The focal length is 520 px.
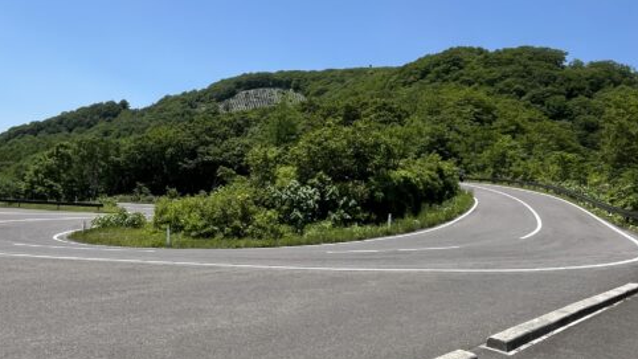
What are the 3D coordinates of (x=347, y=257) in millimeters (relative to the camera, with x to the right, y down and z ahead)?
(571, 1819, 12519)

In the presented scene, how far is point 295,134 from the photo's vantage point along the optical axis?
48521mm

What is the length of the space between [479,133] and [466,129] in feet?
6.05

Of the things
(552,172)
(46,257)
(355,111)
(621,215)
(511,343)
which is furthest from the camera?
(355,111)

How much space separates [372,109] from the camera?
7122 cm

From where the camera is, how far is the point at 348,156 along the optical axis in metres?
23.3

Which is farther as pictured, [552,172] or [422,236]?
[552,172]

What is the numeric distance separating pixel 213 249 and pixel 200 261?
3774 millimetres

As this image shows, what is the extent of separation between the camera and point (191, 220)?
17703mm

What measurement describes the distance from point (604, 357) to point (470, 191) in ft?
126

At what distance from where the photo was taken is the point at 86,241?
54.2 ft

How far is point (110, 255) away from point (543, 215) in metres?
22.4

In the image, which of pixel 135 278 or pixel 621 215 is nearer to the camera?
pixel 135 278

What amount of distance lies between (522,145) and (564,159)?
12386mm

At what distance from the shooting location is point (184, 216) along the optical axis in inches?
705

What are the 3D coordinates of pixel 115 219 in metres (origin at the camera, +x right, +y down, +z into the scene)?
(-8.17, 1.58, 19.91)

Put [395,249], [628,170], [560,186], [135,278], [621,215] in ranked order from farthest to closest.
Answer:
[560,186] > [628,170] > [621,215] > [395,249] > [135,278]

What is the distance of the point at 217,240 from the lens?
1676 cm

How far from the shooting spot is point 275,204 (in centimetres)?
2094

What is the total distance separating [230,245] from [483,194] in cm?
3046

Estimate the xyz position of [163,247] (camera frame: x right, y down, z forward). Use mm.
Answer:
(-4774, 2035, 15339)

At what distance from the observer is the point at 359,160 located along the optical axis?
23.6m
